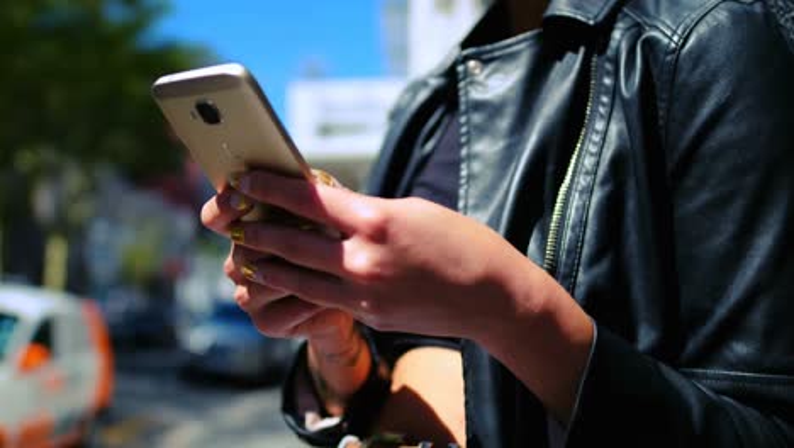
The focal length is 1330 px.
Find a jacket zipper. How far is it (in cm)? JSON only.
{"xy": [565, 185], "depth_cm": 78.5}
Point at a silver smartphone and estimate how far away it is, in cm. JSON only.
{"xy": [226, 123], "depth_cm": 69.0}
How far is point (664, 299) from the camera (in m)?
0.741
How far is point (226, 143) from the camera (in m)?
0.696
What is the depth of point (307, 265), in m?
0.650
